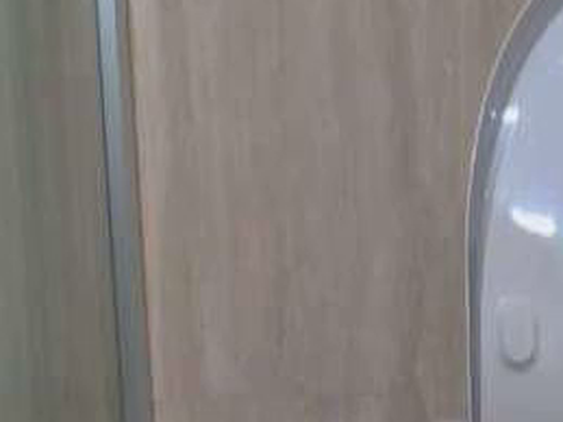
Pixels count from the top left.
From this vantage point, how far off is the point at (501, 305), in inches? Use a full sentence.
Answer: The range from the camera to the point at (501, 305) is 23.2 inches.
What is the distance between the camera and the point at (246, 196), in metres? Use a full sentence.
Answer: The point at (246, 196) sits 0.957 metres from the camera.
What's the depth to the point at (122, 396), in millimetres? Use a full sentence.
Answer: The distance between the lens and the point at (122, 396) is 969 millimetres.
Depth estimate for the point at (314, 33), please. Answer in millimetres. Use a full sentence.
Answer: Along the camera's viewing axis, the point at (314, 33) is 936 millimetres out.
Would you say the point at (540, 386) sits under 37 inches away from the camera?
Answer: Yes
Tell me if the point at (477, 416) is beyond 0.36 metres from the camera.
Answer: Yes
